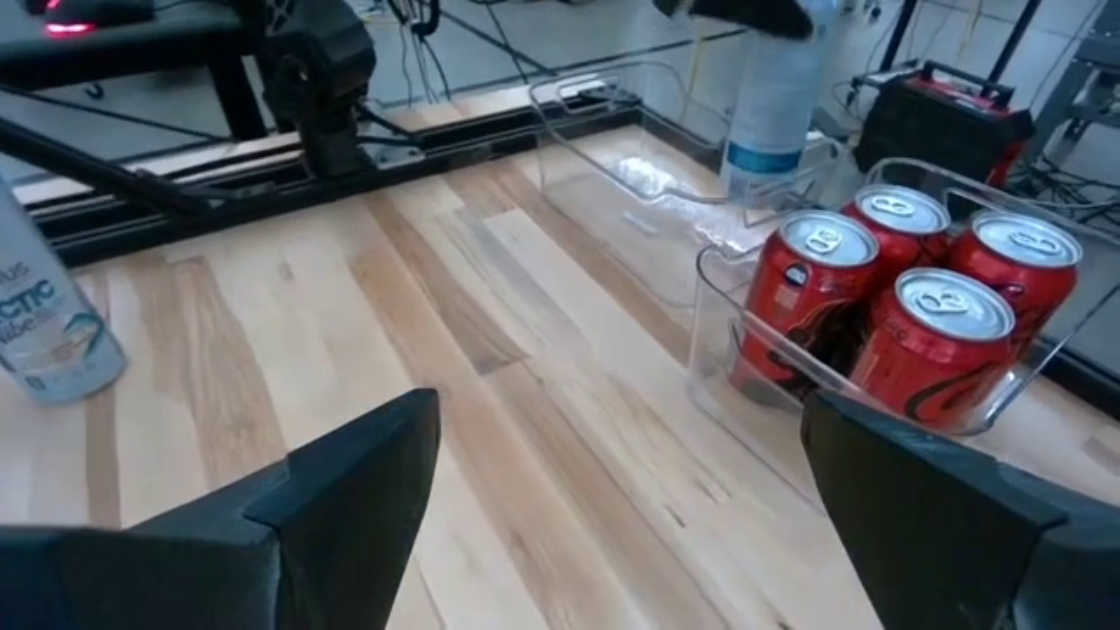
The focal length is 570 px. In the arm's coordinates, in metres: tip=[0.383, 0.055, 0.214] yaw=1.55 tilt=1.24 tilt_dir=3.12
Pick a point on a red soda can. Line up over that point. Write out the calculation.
Red soda can: at (1017, 252)
Going straight down, the gripper lands: below the image
Error right in the image ≈ 0.238 m
Error up in the image ≈ 0.194 m
Image right, in the arm's axes = (cos(yaw), sin(yaw)) = (cos(1.55), sin(1.55)) = (0.021, 1.000)
Image up, in the arm's axes = (-sin(yaw), cos(yaw)) = (-1.000, 0.021)
Move = error right × image right + error up × image up = 0.238 × (0.021, 1.000) + 0.194 × (-1.000, 0.021) = (-0.189, 0.242) m
Target = tip + move = (0.383, 0.055) + (-0.189, 0.242) = (0.194, 0.297) m
Length of the move = √((-0.189)² + 0.242²) = 0.307 m
Already lined up (within 0.02 m)? 0.307 ≥ 0.02, so no
